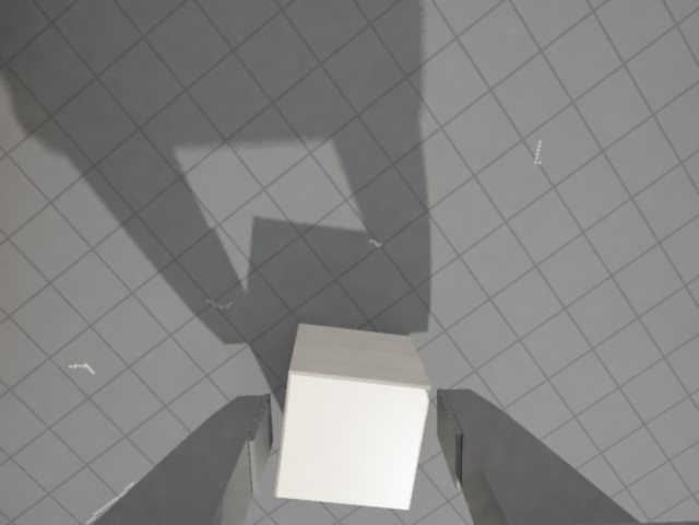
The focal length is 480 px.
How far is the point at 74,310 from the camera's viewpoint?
0.130 metres

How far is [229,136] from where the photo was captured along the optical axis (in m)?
0.121

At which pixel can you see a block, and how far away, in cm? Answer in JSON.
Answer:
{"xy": [352, 418], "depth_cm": 10.5}

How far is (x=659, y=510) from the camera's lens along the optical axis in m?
0.149

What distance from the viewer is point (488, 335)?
0.443ft

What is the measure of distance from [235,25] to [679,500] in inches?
7.43

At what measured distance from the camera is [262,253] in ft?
0.420

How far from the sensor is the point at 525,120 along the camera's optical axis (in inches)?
4.83

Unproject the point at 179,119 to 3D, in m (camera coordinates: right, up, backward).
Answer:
(-0.043, 0.036, -0.120)

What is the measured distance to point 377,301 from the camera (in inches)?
5.19

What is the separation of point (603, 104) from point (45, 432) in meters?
0.178

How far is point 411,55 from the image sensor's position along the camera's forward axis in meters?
0.119

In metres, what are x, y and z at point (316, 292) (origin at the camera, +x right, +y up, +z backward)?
(-0.009, -0.008, -0.131)

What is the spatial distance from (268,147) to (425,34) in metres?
0.048

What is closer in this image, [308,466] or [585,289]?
[308,466]

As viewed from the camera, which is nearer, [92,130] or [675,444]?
[92,130]

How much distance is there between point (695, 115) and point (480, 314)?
0.076 m
